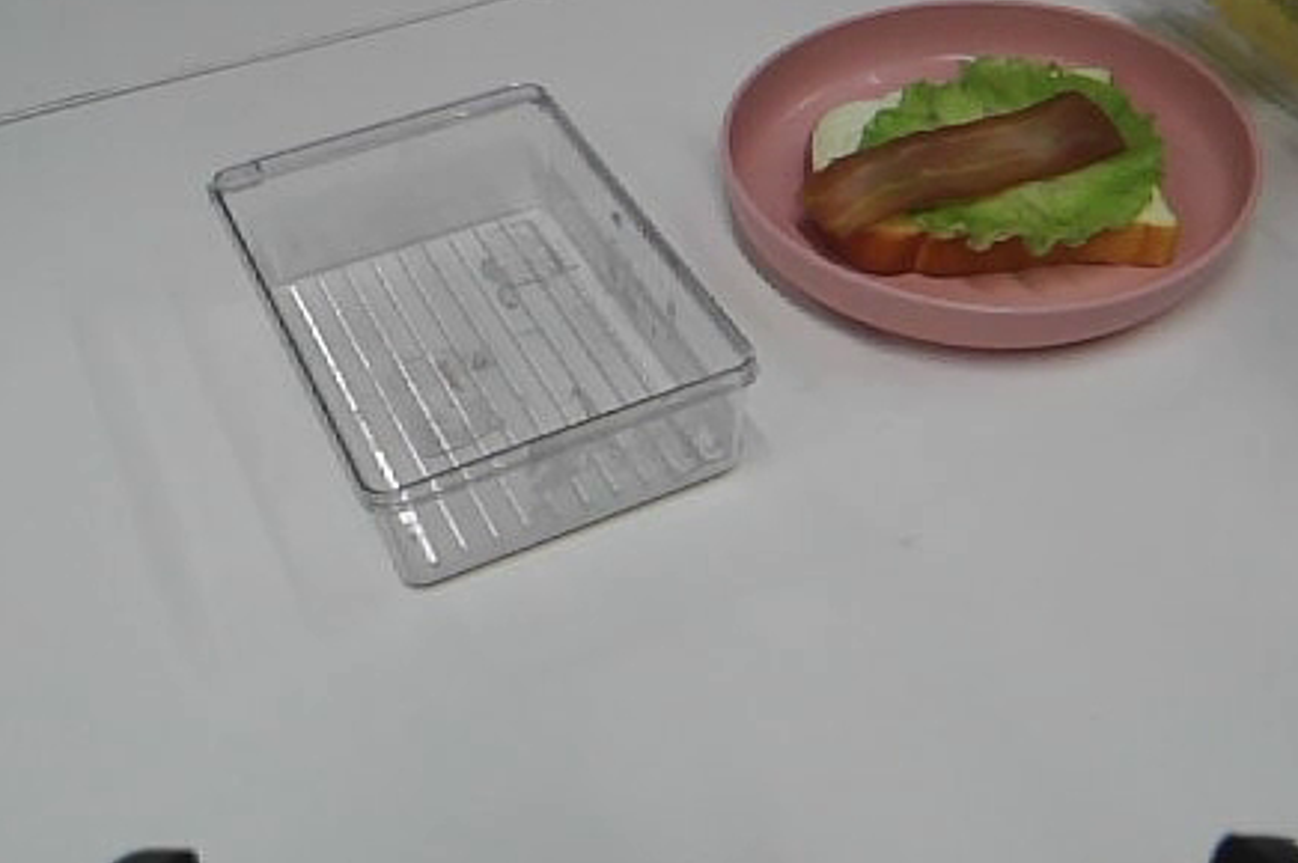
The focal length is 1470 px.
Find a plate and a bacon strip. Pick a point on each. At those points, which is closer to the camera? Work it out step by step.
Plate: at (864, 58), depth ≈ 63.6 cm
Bacon strip: at (963, 162), depth ≈ 55.3 cm
Depths: 55.3 < 63.6
Closer: bacon strip
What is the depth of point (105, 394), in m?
0.537
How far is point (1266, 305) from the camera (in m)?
0.550
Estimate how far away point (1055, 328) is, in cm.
51.9
